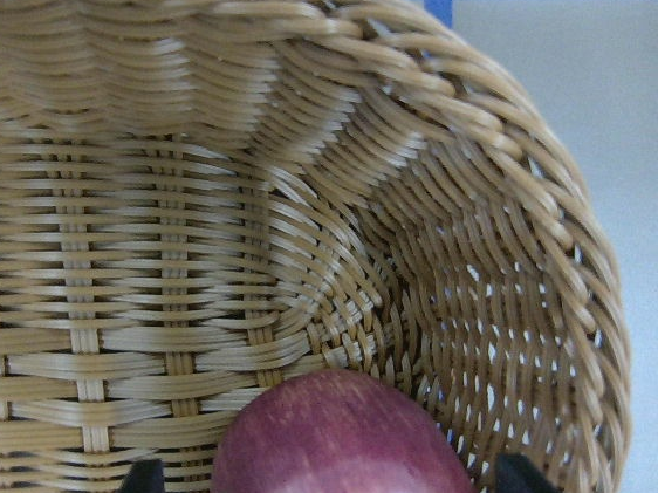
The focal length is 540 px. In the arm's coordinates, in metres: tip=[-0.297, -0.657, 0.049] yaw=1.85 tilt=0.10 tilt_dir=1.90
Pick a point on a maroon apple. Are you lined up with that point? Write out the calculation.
Maroon apple: pixel (348, 472)
Spot straight below the gripper: (325, 468)
Error right in the image ≈ 0.003 m
Error up in the image ≈ 0.010 m
Image right, in the arm's axes = (cos(yaw), sin(yaw)) = (cos(1.85), sin(1.85)) = (-0.276, 0.961)
Image up, in the arm's axes = (-sin(yaw), cos(yaw)) = (-0.961, -0.276)
Move = error right × image right + error up × image up = 0.003 × (-0.276, 0.961) + 0.010 × (-0.961, -0.276) = (-0.010, 0.000) m
New position = tip + move = (-0.297, -0.657) + (-0.010, 0.000) = (-0.307, -0.657) m
Distance to move = √((-0.010)² + 0.000²) = 0.010 m
Lined up (within 0.02 m)? 0.010 < 0.02, so yes
